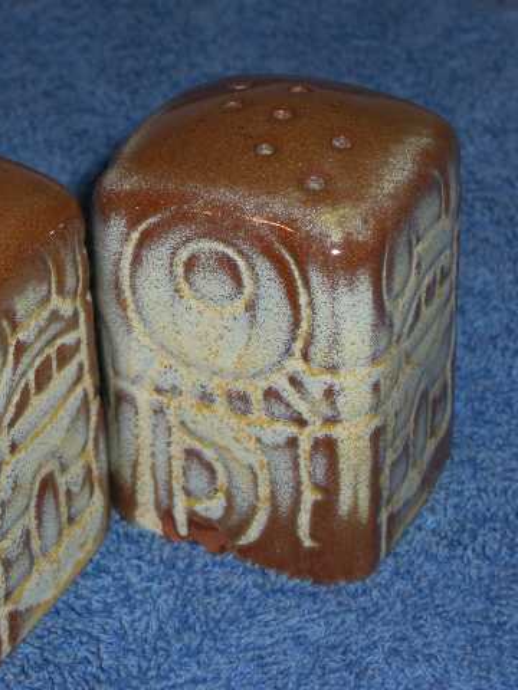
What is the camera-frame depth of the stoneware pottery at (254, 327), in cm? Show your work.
Edge pixels: (292, 78), (295, 578)
Physical size parallel to the image plane ≈ 8.8 cm
Size in pixels = √((295 - 292)² + (578 - 78)²) = 500 px
Focal length ≈ 2470 px
Distance from the camera = focal length · physical size / size in pixels = 2470 · 8.8 / 500 = 43.5 cm
